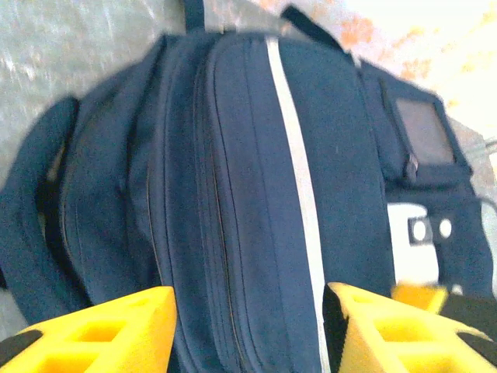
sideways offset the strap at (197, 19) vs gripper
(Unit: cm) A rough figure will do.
Estimate: 6 cm to the left.
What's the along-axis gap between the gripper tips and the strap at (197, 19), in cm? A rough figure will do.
Around 32 cm to go.
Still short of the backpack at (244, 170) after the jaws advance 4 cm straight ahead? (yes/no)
Yes.
